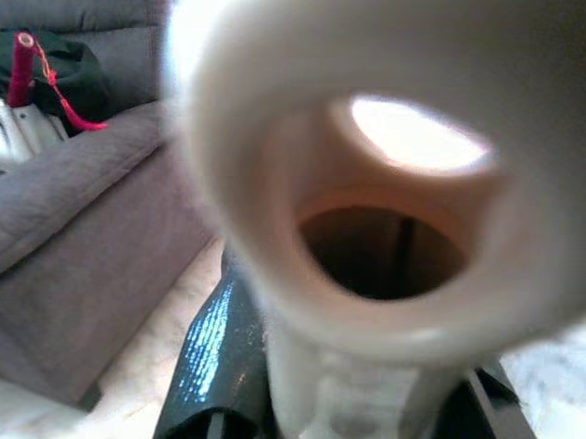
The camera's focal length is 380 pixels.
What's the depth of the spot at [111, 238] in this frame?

78.1 centimeters

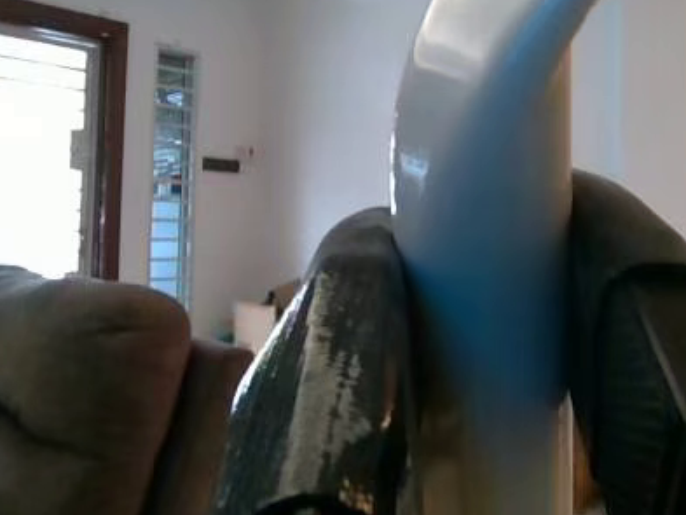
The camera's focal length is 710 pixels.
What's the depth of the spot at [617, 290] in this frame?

6.7 centimeters

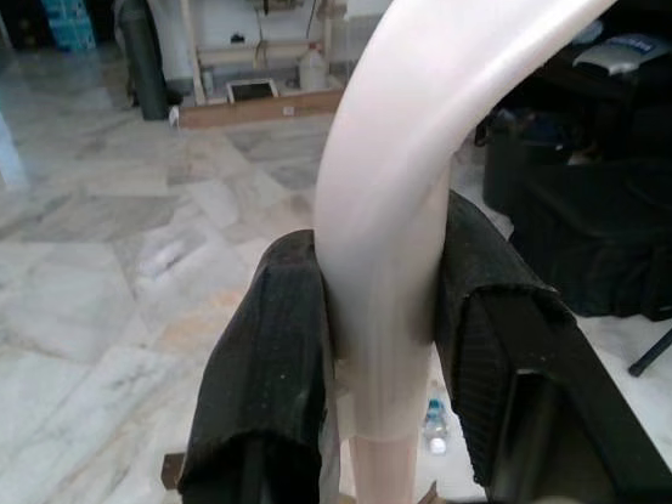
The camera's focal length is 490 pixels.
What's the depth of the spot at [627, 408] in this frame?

6.2 centimeters

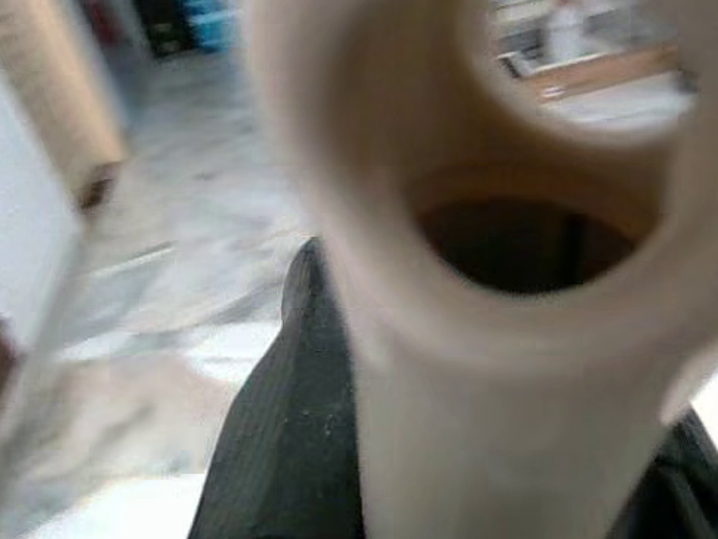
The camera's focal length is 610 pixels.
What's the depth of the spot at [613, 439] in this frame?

4.8 centimeters

